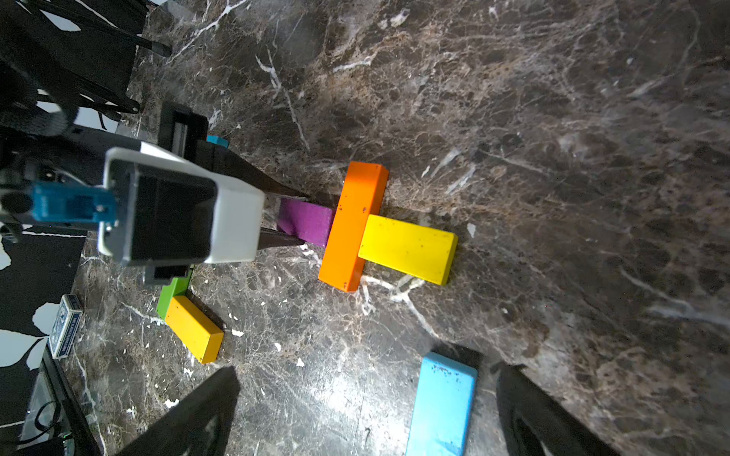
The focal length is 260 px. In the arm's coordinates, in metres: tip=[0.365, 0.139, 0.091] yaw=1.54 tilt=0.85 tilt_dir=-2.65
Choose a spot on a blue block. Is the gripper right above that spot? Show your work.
Blue block: at (442, 403)
Spot straight below the gripper: (424, 348)
Gap right in the image ≈ 0.013 m
Gap up in the image ≈ -0.024 m
Image right, in the arm's axes = (cos(yaw), sin(yaw)) = (cos(1.54), sin(1.54)) = (0.031, 1.000)
Image up, in the arm's axes = (-sin(yaw), cos(yaw)) = (-1.000, 0.031)
Move = gap right × image right + gap up × image up = 0.013 × (0.031, 1.000) + (-0.024) × (-1.000, 0.031) = (0.024, 0.012) m
New position = tip + move = (0.365, 0.139) + (0.024, 0.012) = (0.389, 0.151) m
Length of the move = √(0.024² + 0.012²) = 0.027 m
Lined up (within 0.02 m)? 0.027 ≥ 0.02, so no
